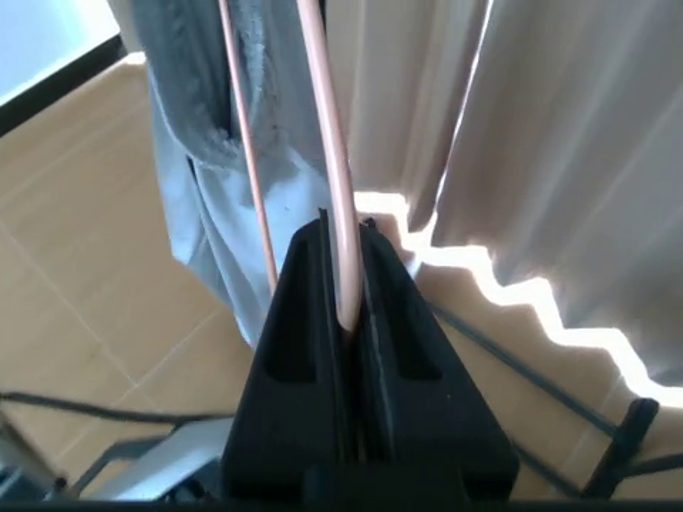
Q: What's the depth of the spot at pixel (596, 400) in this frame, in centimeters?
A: 111.8 centimeters
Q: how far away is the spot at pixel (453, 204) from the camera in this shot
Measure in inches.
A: 47.4 inches
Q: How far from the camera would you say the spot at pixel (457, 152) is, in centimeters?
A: 105.8 centimeters
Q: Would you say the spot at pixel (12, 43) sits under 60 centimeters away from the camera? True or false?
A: False
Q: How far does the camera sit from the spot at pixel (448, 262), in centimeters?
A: 129.9 centimeters
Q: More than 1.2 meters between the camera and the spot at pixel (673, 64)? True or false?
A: False
